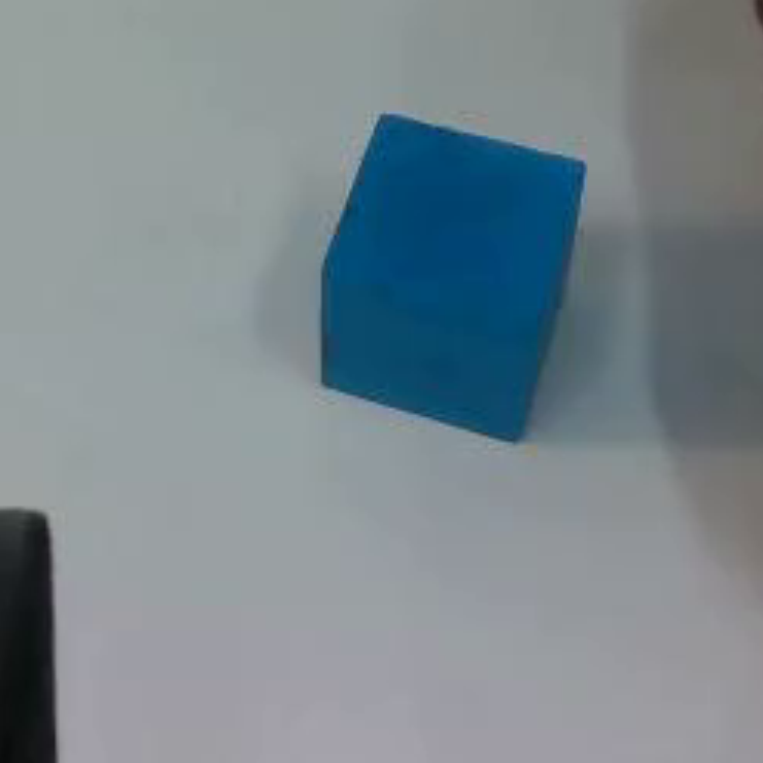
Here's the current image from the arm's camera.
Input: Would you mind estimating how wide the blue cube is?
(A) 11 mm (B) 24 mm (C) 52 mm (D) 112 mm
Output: (C)
